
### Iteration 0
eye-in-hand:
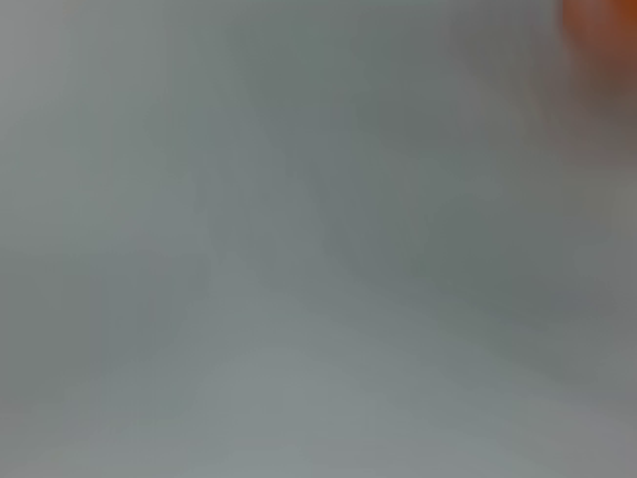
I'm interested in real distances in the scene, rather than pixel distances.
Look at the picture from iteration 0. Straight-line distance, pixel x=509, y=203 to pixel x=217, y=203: 129 millimetres.
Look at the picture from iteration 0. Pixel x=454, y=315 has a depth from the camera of 477 millimetres.

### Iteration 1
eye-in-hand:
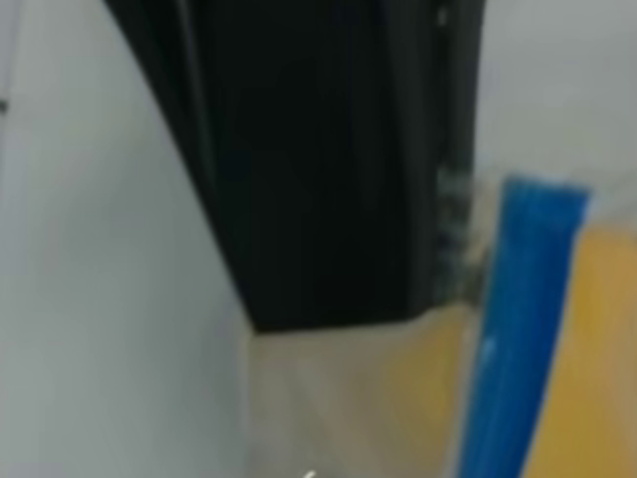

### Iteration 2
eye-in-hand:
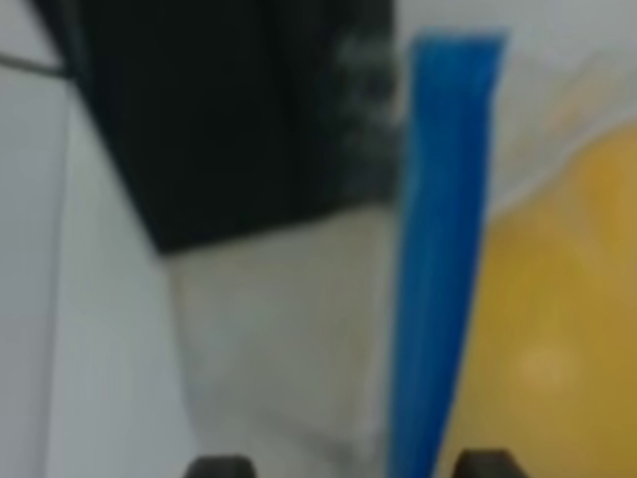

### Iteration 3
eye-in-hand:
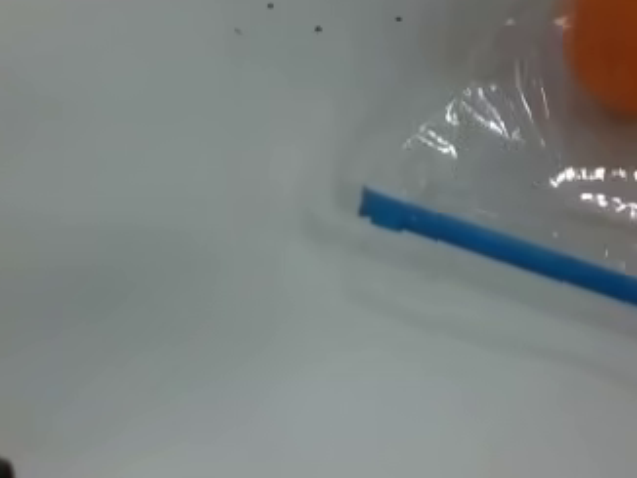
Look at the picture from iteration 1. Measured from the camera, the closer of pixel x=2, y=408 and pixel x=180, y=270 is pixel x=180, y=270.
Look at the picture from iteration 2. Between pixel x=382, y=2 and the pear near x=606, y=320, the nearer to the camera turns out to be pixel x=382, y=2.
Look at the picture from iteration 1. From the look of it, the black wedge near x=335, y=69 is 126 millimetres from the camera.
